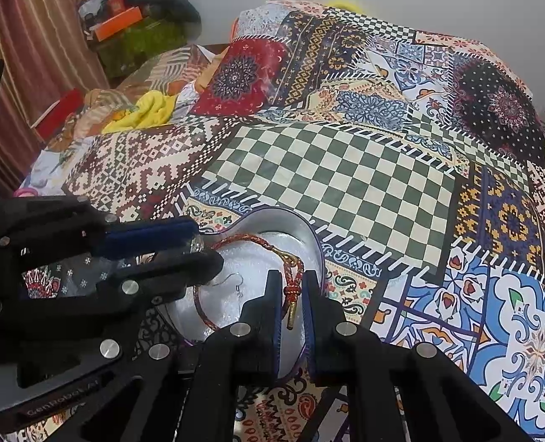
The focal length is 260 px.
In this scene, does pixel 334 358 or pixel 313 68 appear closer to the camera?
pixel 334 358

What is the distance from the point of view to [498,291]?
0.437 ft

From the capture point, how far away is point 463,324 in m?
0.129

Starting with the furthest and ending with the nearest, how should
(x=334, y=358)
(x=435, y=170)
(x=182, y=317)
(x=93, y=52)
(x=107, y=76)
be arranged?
(x=107, y=76), (x=93, y=52), (x=435, y=170), (x=182, y=317), (x=334, y=358)

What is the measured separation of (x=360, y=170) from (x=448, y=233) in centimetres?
8.9

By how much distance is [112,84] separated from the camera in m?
1.351

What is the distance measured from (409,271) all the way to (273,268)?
93mm

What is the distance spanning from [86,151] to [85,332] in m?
0.339

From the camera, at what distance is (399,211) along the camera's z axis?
7.15 inches

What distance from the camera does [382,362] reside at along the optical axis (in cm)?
6.1

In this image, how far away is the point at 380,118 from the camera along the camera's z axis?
29.3 centimetres

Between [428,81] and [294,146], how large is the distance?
1.286ft

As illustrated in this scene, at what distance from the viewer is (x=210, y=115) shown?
46.8cm

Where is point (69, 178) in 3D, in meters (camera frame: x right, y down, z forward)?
(-0.285, -0.057, 0.278)

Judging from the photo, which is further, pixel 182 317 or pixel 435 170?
pixel 435 170

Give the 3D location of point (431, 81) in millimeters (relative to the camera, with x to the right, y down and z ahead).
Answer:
(310, -276, 388)

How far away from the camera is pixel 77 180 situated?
0.258 m
